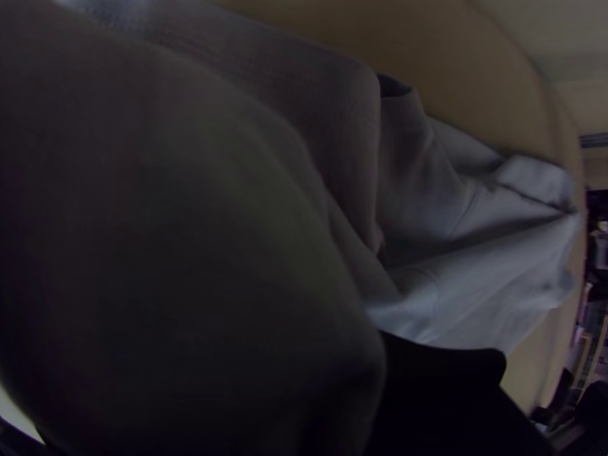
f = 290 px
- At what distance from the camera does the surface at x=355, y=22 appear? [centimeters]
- 13.3cm
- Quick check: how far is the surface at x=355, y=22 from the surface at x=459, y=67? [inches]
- 4.2in
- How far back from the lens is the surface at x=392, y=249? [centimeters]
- 11.3cm
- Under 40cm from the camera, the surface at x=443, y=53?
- yes
